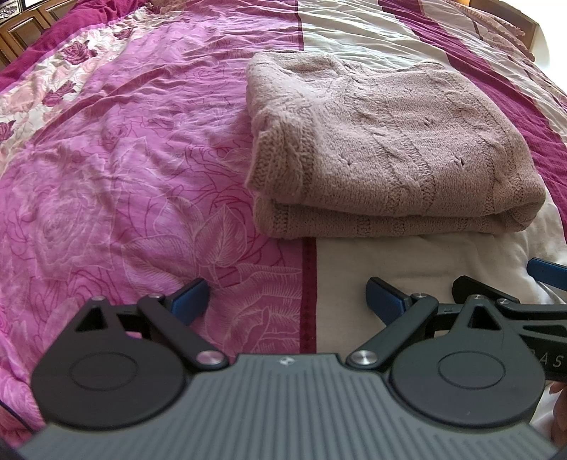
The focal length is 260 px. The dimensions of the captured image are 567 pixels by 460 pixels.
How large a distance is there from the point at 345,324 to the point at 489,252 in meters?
0.125

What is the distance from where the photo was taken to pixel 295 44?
0.385 m

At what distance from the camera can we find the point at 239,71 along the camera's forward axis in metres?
0.317

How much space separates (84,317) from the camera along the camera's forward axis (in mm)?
66

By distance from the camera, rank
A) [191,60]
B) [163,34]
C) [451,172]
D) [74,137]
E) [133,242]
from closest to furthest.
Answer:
[451,172] → [133,242] → [74,137] → [191,60] → [163,34]

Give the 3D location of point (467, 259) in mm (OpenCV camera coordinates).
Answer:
(125, 30, 150)

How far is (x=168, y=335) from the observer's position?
0.217 ft

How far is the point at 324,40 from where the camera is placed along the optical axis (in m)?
0.383

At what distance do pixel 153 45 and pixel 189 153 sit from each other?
42.8 cm

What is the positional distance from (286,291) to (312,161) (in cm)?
7.3

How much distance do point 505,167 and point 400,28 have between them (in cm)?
55.7

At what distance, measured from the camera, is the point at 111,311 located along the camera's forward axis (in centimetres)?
7.2

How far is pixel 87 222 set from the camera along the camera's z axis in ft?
0.522

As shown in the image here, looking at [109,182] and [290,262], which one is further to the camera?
[109,182]

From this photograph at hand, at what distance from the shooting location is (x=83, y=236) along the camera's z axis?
152mm

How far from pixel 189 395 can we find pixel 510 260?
0.722ft

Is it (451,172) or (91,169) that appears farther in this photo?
(91,169)

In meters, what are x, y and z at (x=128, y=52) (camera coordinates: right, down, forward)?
(-0.344, -0.358, 0.411)

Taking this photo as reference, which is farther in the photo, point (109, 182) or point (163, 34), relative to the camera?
point (163, 34)

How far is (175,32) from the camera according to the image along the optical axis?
1.521 feet

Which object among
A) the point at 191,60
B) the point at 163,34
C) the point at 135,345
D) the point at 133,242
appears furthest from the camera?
the point at 163,34

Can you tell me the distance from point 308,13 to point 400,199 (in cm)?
58.9

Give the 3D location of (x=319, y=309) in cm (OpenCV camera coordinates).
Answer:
(1.7, 5.0, 13.6)
